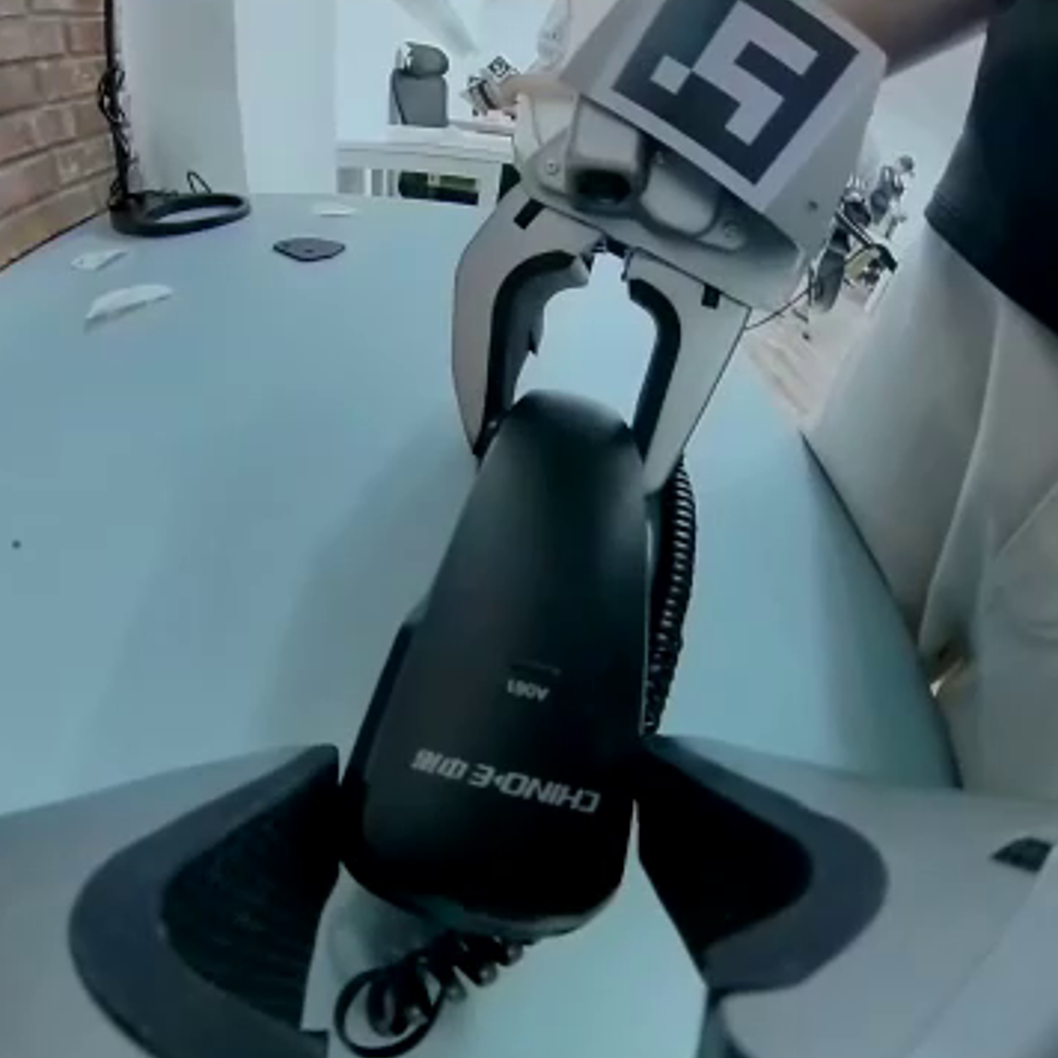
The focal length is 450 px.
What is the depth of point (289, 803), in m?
0.076
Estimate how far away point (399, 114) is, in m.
1.734
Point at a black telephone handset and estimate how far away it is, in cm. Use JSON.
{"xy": [533, 625], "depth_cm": 10.5}
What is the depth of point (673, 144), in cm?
10.7
